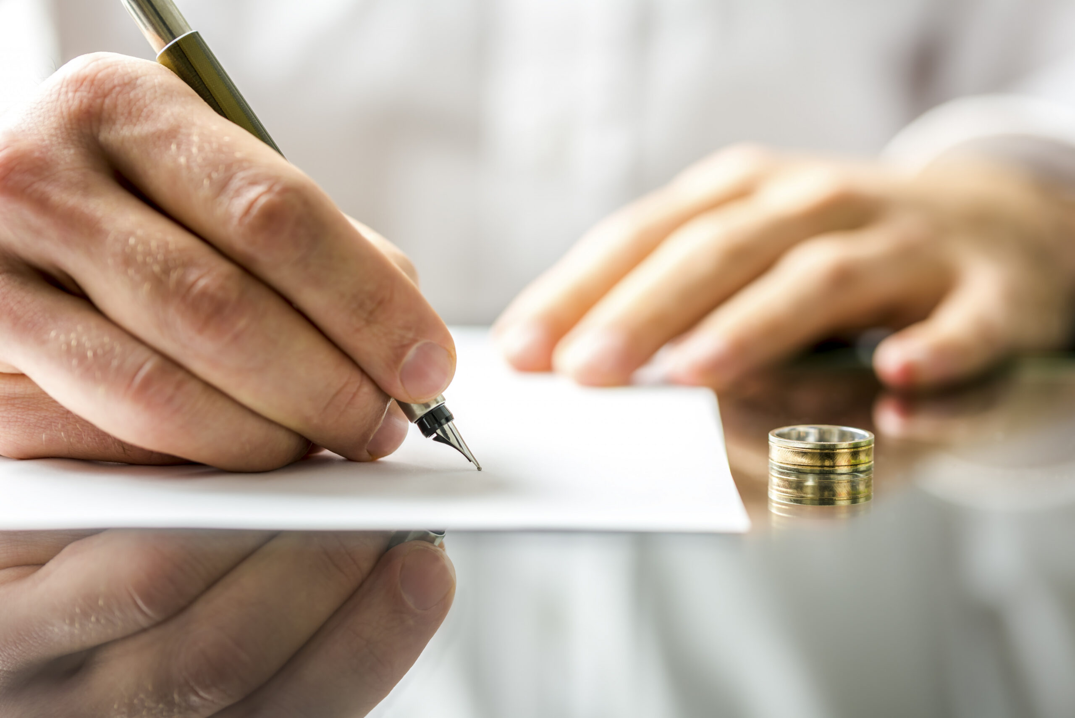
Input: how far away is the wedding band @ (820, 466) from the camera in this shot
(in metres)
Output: 0.228 meters
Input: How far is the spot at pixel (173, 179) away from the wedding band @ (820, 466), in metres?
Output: 0.141 meters
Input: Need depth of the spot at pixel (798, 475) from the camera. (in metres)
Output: 0.230 meters
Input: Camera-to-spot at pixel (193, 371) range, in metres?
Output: 0.224 meters
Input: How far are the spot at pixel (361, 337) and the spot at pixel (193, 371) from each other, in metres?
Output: 0.034 meters
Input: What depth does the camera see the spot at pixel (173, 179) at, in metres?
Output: 0.220 meters
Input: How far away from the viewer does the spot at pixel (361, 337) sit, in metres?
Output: 0.228 meters
